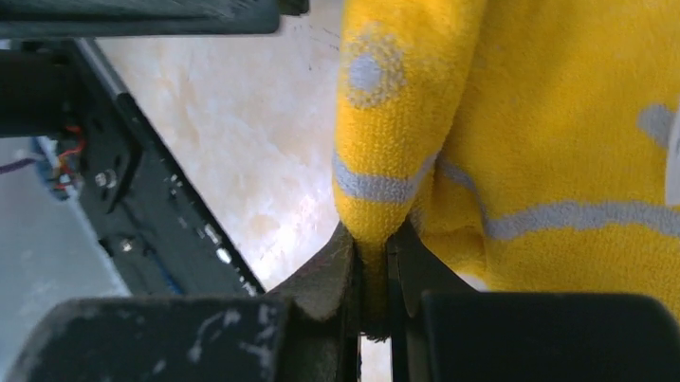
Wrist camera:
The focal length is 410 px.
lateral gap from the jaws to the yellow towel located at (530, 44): right by 4.9 cm
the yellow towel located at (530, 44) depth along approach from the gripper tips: 3.4 cm
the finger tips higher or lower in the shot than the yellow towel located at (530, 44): lower
